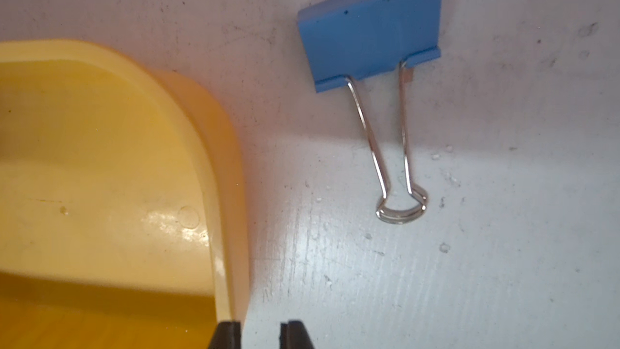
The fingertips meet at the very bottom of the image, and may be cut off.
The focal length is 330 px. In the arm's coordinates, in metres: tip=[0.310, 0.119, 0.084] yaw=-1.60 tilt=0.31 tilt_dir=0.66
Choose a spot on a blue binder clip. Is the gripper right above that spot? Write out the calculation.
Blue binder clip: at (372, 29)
Going straight down, the gripper lands at: (302, 227)
Error right in the picture ≈ 0.028 m
Error up in the picture ≈ 0.086 m
Picture right, in the arm's axes = (cos(yaw), sin(yaw)) = (cos(-1.60), sin(-1.60)) = (-0.029, -1.000)
Picture up, in the arm's axes = (-sin(yaw), cos(yaw)) = (1.000, -0.029)
Move = error right · picture right + error up · picture up = 0.028 · (-0.029, -1.000) + 0.086 · (1.000, -0.029) = (0.085, -0.030) m
Target = tip + move = (0.310, 0.119) + (0.085, -0.030) = (0.395, 0.089) m
Distance to move = √(0.085² + (-0.030)²) = 0.090 m
Lined up (within 0.02 m)? 0.090 ≥ 0.02, so no
